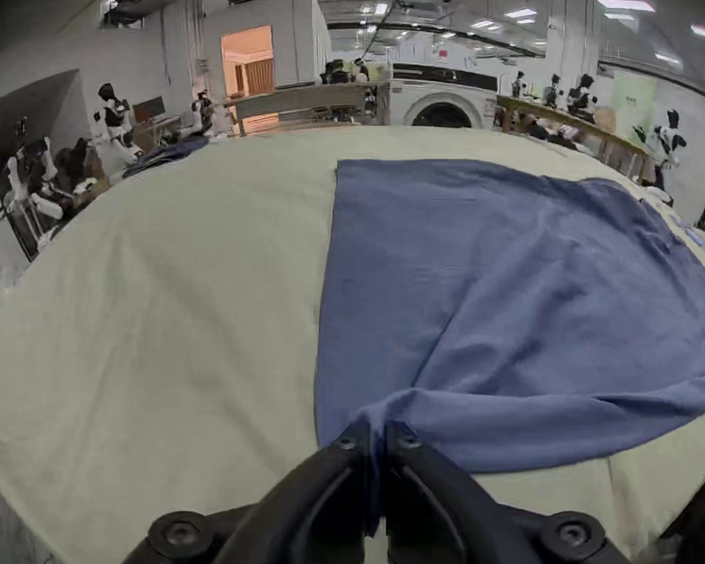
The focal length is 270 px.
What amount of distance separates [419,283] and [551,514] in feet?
0.602

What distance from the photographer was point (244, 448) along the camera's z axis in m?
0.117

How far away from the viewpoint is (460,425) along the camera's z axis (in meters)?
0.126

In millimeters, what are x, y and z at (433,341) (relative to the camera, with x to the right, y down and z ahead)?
(51, 37, 160)

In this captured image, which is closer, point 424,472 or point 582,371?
point 424,472

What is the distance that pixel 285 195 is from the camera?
0.350 metres

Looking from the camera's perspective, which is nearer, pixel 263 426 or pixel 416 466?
pixel 416 466

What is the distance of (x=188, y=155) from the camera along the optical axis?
71.9cm

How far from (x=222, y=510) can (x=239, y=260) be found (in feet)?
0.667

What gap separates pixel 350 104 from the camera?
1.382 metres

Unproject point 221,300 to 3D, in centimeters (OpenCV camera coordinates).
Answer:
(-10.6, 1.3, 20.2)

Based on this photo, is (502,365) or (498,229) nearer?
(502,365)

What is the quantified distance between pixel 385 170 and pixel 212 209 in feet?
0.828

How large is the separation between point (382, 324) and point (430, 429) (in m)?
0.074

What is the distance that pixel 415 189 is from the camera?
326mm

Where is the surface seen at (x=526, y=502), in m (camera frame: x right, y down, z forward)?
(0.096, 0.122, 0.093)

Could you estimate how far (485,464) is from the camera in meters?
0.115

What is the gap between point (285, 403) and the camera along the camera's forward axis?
5.39 inches

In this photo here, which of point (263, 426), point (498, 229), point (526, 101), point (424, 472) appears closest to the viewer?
point (424, 472)

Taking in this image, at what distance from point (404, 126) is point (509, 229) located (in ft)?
2.531

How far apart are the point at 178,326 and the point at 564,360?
285mm

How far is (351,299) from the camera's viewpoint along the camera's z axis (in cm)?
19.2

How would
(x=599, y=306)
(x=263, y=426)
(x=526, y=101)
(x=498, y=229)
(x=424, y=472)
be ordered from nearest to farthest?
(x=424, y=472) → (x=263, y=426) → (x=599, y=306) → (x=498, y=229) → (x=526, y=101)
